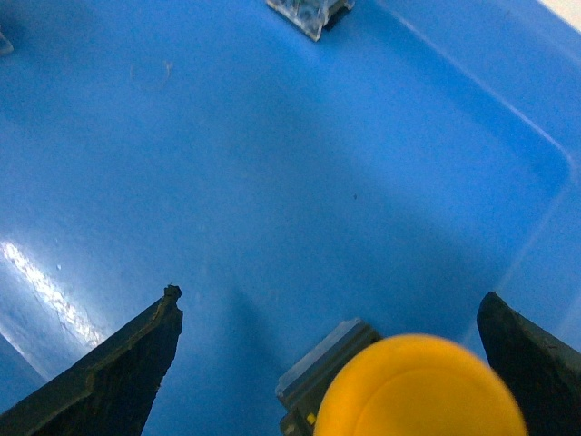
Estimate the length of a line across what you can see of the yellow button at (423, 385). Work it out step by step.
Real size ≈ 3.7 cm
Edges: (329, 385), (506, 385)
Apparent size = 506 - 329 = 177 px
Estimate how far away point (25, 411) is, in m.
0.061
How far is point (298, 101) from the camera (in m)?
0.167
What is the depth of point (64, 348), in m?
0.124
